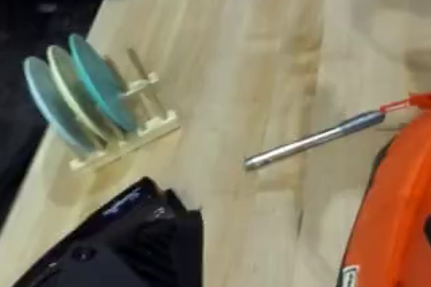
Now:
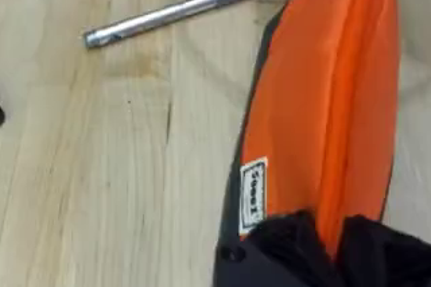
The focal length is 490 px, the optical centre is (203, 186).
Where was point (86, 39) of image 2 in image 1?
[246, 163]
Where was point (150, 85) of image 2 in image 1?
[288, 197]
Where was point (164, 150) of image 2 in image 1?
[295, 246]
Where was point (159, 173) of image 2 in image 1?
[290, 263]
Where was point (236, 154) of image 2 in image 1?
[343, 256]
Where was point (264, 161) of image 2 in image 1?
[357, 268]
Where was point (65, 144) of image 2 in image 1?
[228, 239]
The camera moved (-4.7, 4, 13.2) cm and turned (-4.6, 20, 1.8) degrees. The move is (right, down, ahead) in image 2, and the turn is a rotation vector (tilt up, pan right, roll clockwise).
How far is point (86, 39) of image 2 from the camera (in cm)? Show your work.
Match in image 1: (246, 163)
Lens distortion: small
Corrected for the turn = (246, 163) rotated by (4.6, -20, -1.8) degrees = (70, 123)
Parallax in y = 123 - 39 = 84 px
Pixels from centre = 123 - 186 = -63 px
Depth = (focal length * move down - pixels from centre * move ahead) / parallax = (490 * 4 - (-63) * 13.2) / 84 = (1960 - (-831.6)) / 84 = 2791.6 / 84 = 33.2 cm
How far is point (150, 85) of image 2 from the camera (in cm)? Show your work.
Match in image 1: (288, 197)
Lens distortion: small
Corrected for the turn = (288, 197) rotated by (4.6, -20, -1.8) degrees = (115, 157)
Parallax in y = 157 - 85 = 72 px
Pixels from centre = 157 - 186 = -29 px
Depth = (focal length * move down - pixels from centre * move ahead) / parallax = (490 * 4 - (-29) * 13.2) / 72 = (1960 - (-382.8)) / 72 = 2342.8 / 72 = 32.5 cm
